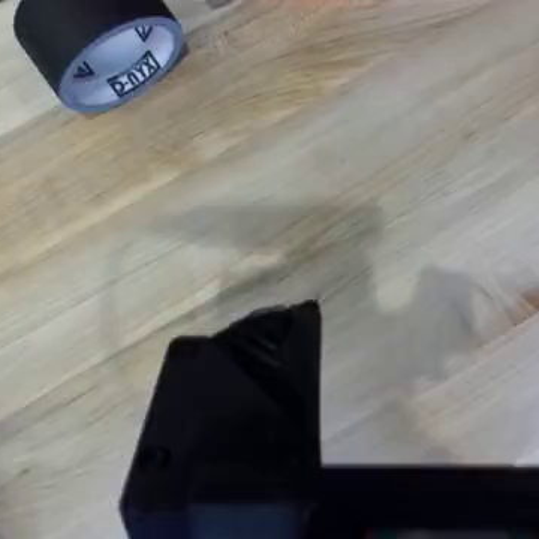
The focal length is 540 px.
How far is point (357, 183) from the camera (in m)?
0.42
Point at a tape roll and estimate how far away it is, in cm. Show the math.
Position in the image: (63, 32)
Edges: (29, 56), (178, 56)
Size in pixels = 178 - 29 = 149 px
True size: about 9.7 cm
Depth = focal length * true size / size in pixels = 540 * 9.7 / 149 = 35.2 cm
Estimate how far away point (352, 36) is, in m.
0.42
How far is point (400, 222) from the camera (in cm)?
41.9
